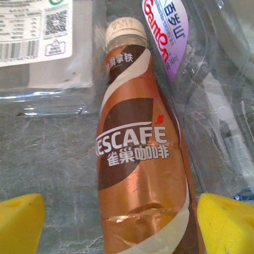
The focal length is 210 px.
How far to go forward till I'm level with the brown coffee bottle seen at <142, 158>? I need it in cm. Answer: Moving straight along its axis, the tool tip reaches the level of the brown coffee bottle seen at <142, 158> after 1.9 cm.
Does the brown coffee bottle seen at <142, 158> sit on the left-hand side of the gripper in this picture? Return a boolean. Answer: false
